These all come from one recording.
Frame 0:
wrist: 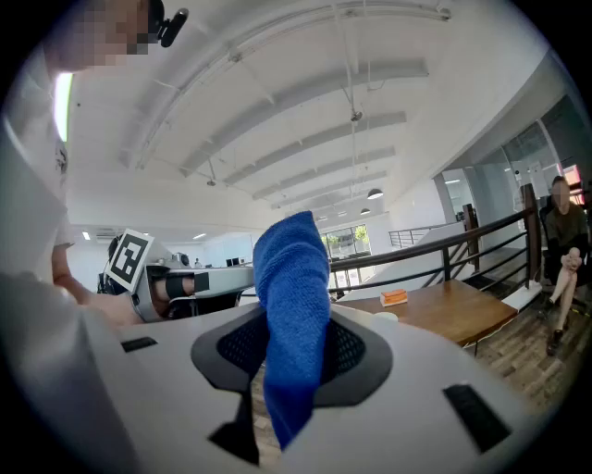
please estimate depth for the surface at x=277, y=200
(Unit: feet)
20.7 ft.
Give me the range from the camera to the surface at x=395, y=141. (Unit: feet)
10.5 ft.
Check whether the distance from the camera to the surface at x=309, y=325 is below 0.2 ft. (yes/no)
No.
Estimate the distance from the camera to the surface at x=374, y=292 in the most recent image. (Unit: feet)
7.4 ft.
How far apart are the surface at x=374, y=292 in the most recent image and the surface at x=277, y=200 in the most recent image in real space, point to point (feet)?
17.5 ft.
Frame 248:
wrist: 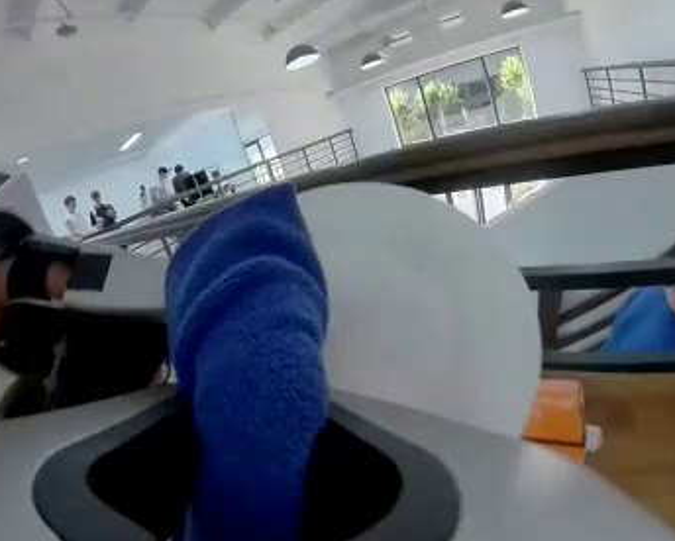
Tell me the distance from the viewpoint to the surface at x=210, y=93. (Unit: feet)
13.2 ft.
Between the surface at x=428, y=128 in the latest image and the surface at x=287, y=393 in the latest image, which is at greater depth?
The surface at x=428, y=128 in the latest image.
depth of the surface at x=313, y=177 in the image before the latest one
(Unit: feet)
15.4 ft.
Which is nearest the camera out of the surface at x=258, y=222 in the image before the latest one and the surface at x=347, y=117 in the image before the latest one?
The surface at x=347, y=117 in the image before the latest one.
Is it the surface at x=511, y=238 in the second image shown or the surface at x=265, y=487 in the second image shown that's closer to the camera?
The surface at x=265, y=487 in the second image shown.
